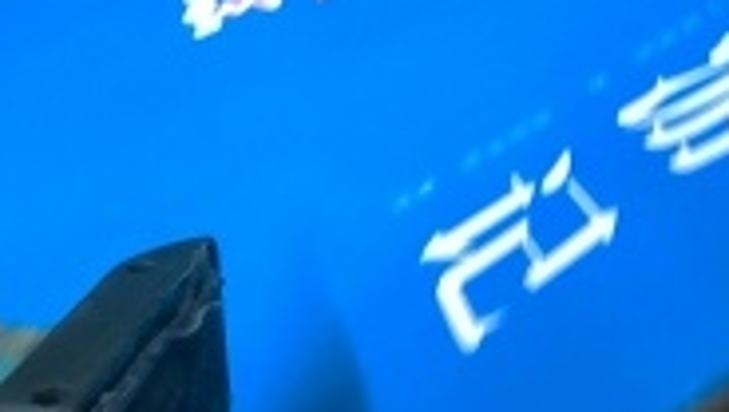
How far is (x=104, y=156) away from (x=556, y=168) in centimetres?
8.5

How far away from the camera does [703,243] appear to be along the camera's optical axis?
0.108 m

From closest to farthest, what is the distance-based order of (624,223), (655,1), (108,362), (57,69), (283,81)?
(108,362), (624,223), (655,1), (283,81), (57,69)

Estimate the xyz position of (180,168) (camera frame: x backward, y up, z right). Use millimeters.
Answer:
(-156, 7, -32)

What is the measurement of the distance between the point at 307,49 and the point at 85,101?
46 mm

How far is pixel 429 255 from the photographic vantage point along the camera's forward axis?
0.413 ft

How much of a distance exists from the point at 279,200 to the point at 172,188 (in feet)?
0.072

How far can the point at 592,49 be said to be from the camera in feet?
0.453

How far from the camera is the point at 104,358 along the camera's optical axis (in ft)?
0.239

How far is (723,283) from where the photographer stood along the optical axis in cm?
10.3

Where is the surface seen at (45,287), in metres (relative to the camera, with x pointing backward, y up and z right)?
(-0.143, -0.013, -0.051)

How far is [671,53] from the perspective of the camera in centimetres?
13.1

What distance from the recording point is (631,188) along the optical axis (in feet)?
0.388

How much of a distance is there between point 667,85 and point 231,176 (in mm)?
74

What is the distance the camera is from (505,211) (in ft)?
0.410

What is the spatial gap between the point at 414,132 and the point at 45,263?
67 millimetres

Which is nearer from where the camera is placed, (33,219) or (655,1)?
(655,1)

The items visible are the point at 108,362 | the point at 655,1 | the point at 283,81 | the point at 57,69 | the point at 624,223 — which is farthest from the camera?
the point at 57,69

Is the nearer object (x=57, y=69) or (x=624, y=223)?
(x=624, y=223)

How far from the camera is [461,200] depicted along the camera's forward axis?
0.426 feet

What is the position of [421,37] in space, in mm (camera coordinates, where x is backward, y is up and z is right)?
(-155, 30, 11)

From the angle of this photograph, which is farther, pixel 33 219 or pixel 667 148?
pixel 33 219
